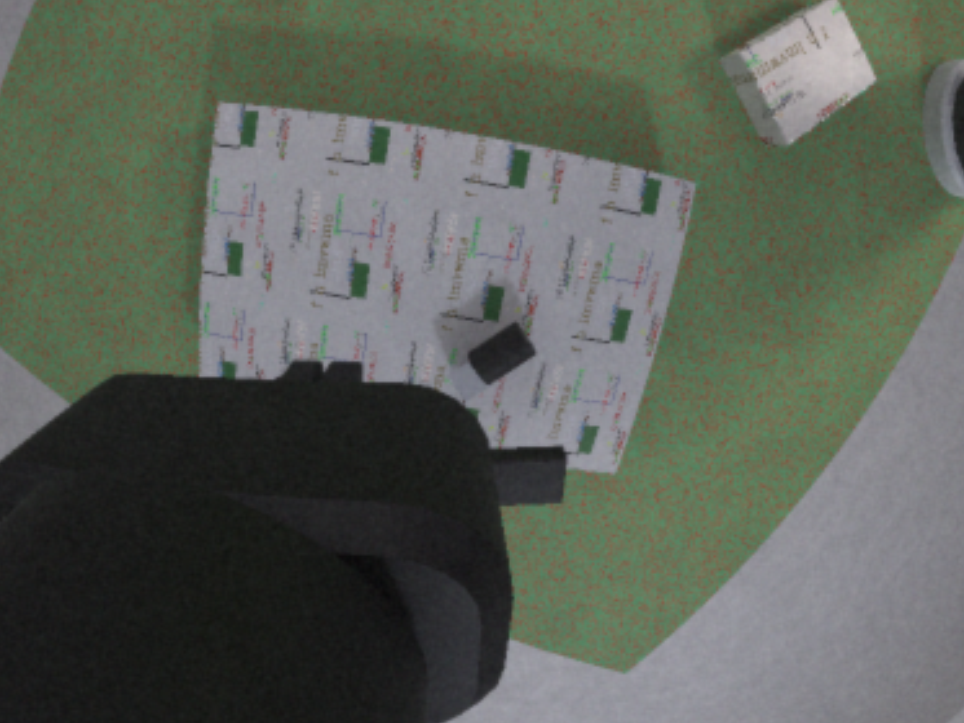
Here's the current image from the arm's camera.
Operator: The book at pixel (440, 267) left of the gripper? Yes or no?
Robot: no
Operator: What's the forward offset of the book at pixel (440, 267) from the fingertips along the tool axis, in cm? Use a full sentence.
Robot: Ignoring sideways offset, the book at pixel (440, 267) is ahead of the fingertips along the tool axis by 7.1 centimeters.
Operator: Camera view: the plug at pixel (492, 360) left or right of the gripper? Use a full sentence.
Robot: With the gripper as reference, the plug at pixel (492, 360) sits to the right.
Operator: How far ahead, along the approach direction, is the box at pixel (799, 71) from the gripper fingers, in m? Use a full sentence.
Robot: The box at pixel (799, 71) lies ahead of the gripper tips, along the gripper axis, by 0.071 meters.
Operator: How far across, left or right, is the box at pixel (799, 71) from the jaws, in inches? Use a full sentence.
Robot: Centering the tool tip on the box at pixel (799, 71) calls for a sideways translation of 8.2 inches right.
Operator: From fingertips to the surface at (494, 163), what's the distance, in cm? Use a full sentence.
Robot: The surface at (494, 163) lies roughly 11.1 centimeters from the fingertips.
